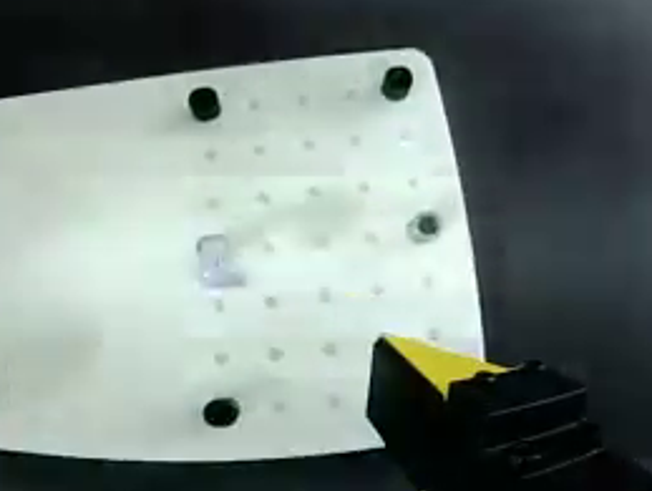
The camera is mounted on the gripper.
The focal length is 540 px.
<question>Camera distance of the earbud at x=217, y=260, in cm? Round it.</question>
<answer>Approx. 18 cm.</answer>
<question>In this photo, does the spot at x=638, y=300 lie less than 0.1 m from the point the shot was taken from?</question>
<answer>No.</answer>
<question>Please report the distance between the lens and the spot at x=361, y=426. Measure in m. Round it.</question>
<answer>Approx. 0.19 m.</answer>
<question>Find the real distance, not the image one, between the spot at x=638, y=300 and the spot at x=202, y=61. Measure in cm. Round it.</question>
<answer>Approx. 23 cm.</answer>
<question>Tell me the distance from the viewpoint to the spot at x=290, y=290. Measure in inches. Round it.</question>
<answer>Approx. 8 in.</answer>
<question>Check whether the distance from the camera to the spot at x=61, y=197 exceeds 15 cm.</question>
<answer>Yes.</answer>
